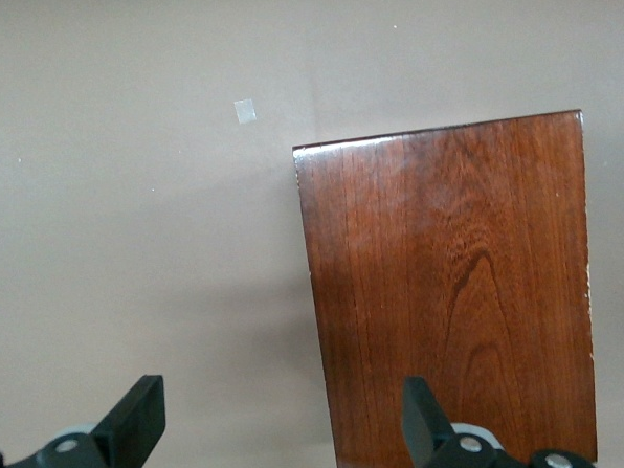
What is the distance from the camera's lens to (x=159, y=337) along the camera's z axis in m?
0.575

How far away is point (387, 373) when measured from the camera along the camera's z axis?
37.6 cm

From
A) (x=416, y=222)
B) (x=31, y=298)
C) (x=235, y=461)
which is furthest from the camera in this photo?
(x=235, y=461)

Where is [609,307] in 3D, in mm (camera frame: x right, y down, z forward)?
(442, 109, 598)

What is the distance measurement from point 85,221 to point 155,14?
0.955 ft

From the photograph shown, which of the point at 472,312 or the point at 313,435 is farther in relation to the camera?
the point at 313,435

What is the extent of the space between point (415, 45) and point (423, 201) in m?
0.292

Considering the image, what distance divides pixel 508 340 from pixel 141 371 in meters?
0.486

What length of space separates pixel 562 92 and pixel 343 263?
1.417 feet

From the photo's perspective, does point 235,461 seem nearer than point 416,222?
No

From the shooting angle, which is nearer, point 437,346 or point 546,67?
point 437,346

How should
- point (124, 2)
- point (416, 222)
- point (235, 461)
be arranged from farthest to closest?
1. point (235, 461)
2. point (124, 2)
3. point (416, 222)

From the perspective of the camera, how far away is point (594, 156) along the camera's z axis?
0.569 m

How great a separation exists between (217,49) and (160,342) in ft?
1.350

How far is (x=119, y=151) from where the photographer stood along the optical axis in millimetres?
544

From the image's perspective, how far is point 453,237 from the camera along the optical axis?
1.189 feet

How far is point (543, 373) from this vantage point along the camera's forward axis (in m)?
0.382

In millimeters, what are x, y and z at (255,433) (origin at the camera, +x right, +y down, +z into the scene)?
(-84, 298, 597)

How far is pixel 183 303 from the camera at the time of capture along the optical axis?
571 millimetres

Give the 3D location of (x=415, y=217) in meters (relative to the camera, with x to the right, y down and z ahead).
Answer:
(0.091, -0.015, 0.359)

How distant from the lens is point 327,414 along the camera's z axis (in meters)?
0.597

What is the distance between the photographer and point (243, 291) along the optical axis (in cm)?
57.2

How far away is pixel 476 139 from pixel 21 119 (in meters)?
0.565
